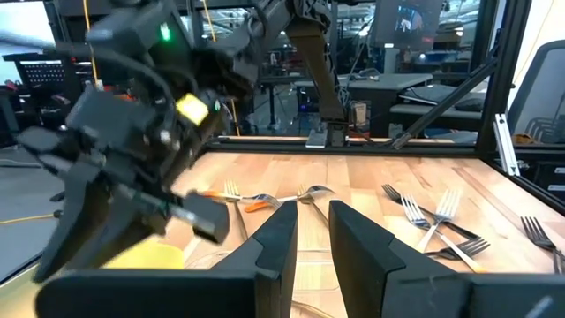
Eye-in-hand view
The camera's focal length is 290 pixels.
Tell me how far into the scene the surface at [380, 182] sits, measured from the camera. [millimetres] 583 millimetres
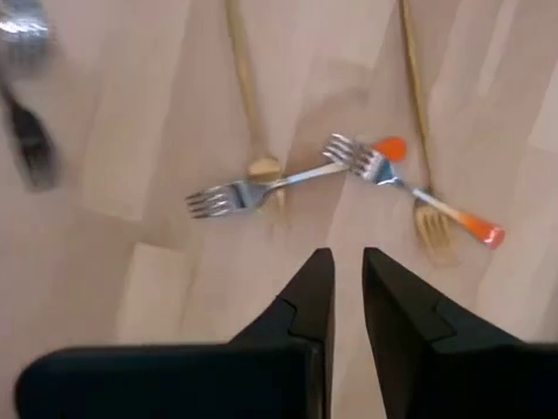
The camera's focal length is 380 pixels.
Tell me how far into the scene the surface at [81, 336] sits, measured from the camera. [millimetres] 301 millimetres
